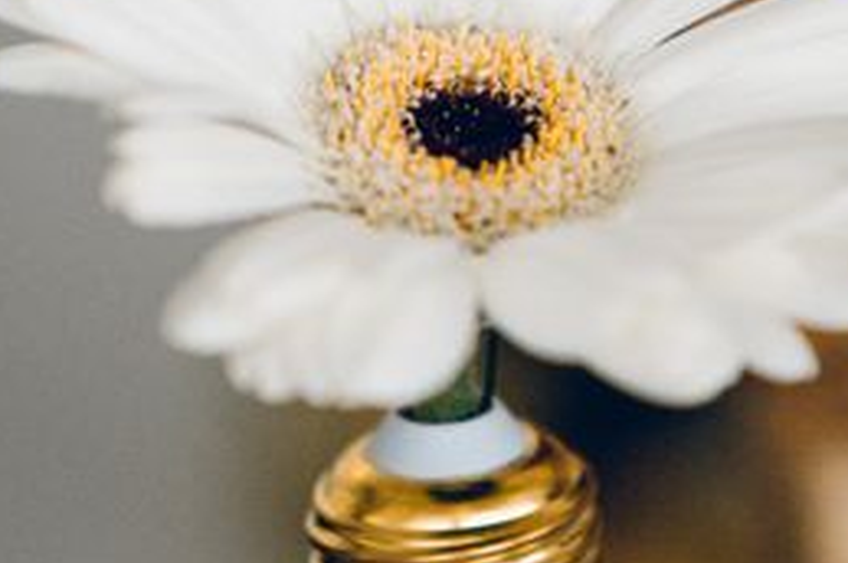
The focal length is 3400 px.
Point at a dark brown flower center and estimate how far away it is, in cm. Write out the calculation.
Location: (473, 126)
Edge pixels: (404, 122), (538, 126)
Size in the image = sqrt((538 - 404)^2 + (126 - 122)^2) = 134 px
Real size: about 1.2 cm
Depth = focal length * real size / size in the image = 3400 * 1.2 / 134 = 30.4 cm
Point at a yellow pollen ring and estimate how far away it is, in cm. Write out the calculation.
Location: (443, 181)
Edge pixels: (319, 116), (630, 148)
Size in the image = sqrt((630 - 319)^2 + (148 - 116)^2) = 313 px
Real size: about 2.8 cm
Depth = focal length * real size / size in the image = 3400 * 2.8 / 313 = 30.4 cm
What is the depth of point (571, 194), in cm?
29.7
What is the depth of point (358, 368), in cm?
26.1
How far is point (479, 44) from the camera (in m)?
0.315
